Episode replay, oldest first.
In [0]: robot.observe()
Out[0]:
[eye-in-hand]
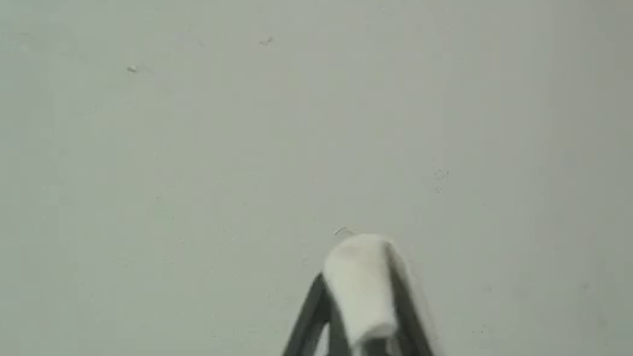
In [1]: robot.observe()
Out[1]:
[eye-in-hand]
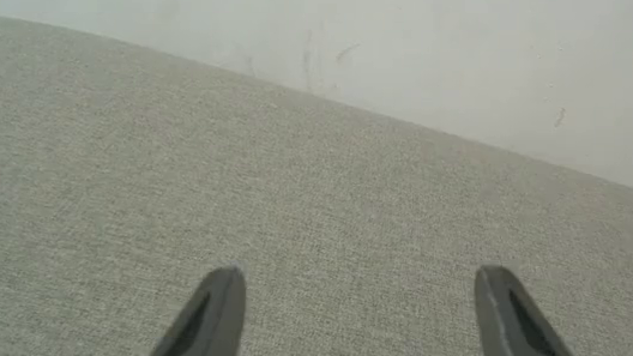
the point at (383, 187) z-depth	13.8 in.
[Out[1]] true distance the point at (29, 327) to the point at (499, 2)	19.0 in.
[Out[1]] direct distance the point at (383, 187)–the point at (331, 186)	1.3 in.
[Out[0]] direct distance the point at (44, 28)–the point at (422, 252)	9.6 in.
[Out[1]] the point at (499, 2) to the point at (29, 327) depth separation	12.9 in.
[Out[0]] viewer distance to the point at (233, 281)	12.9 in.
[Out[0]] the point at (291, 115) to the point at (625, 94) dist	8.7 in.
